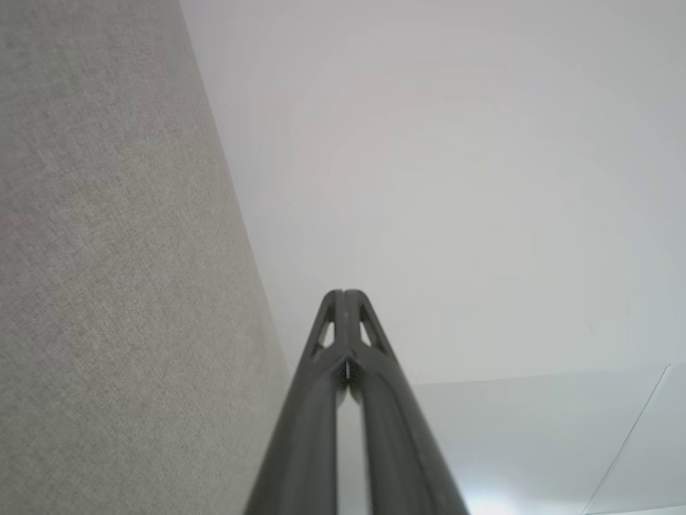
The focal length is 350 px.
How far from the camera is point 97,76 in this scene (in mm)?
199

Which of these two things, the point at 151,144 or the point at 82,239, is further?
the point at 151,144

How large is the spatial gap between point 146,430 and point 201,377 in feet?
0.218

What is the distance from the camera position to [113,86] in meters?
0.211

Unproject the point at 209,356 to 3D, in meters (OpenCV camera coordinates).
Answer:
(-0.110, 0.082, 0.295)

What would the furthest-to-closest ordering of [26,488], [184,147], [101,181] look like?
1. [184,147]
2. [101,181]
3. [26,488]

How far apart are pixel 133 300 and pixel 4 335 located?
7.3 centimetres

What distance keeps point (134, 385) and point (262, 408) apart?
8.81 inches

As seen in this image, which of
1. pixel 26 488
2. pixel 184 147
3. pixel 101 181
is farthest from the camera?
pixel 184 147

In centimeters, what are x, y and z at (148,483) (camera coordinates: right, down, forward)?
(-11.9, 13.9, 21.6)

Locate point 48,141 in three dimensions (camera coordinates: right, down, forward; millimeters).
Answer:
(-141, -56, 165)

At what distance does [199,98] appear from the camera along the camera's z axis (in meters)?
0.330

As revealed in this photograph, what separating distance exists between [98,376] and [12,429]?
0.044m

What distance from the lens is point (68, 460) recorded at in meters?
0.166

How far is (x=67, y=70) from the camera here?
0.178 metres

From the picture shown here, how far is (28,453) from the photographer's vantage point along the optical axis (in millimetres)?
148

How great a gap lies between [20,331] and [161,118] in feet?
0.585

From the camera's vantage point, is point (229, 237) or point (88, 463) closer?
point (88, 463)

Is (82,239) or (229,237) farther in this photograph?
(229,237)

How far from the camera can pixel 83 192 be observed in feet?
0.604

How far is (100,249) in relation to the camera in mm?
192

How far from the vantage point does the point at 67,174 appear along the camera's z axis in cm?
17.5

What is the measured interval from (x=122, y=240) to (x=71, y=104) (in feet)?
0.252
